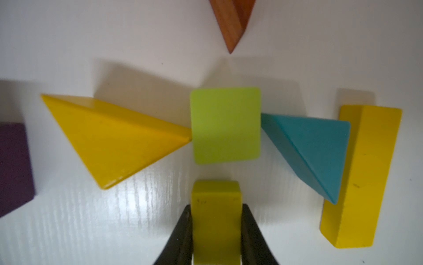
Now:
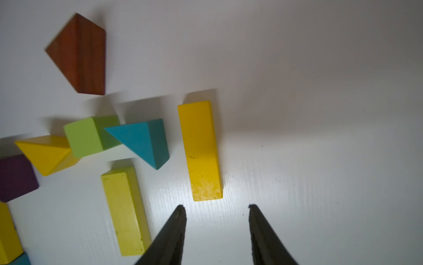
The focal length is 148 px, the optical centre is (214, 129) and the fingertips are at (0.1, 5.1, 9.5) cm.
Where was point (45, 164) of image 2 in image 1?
[112, 161]
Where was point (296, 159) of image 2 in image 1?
out of view
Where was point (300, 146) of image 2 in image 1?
out of view
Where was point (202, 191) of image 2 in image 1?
[351, 235]
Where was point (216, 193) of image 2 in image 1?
[367, 239]
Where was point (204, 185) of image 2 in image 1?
[357, 227]
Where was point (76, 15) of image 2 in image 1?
out of view
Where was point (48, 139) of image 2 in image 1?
[100, 107]
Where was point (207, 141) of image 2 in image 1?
[382, 166]
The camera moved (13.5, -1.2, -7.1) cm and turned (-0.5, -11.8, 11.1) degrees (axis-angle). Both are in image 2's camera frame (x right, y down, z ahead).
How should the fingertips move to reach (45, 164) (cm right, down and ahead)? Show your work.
Same point in image 1: (112, 161)
Lens distortion: small
Without the rotation = (112, 161) rotated by (0.5, 11.8, -11.1) degrees = (159, 171)
Parallax in x = 159 - 45 = 114 px
Pixels from centre = 159 - 214 = -55 px
Depth = (focal length · move right - pixels from centre · move ahead) / parallax = (148 · 13.5 - (-55) · (-7.1)) / 114 = (1998 - 390.5) / 114 = 1607.5 / 114 = 14.1 cm
Right of the camera ≈ -16.2 cm
Down from the camera ≈ 3.0 cm
From the fingertips = (right, down, depth) - fingertips = (-16.2, 3.0, 14.1) - (0.1, 5.1, 9.5) = (-16.3, -2.1, 4.6) cm
Between the fingers? no
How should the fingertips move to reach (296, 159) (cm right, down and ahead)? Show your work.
Same point in image 1: out of view, so can't triangulate
Depth ≈ 15.7 cm
Right of the camera ≈ 8.6 cm
Down from the camera ≈ 3.0 cm
From the fingertips = (right, down, depth) - fingertips = (8.6, 3.0, 15.7) - (0.1, 5.1, 9.5) = (8.5, -2.1, 6.2) cm
Between the fingers? no
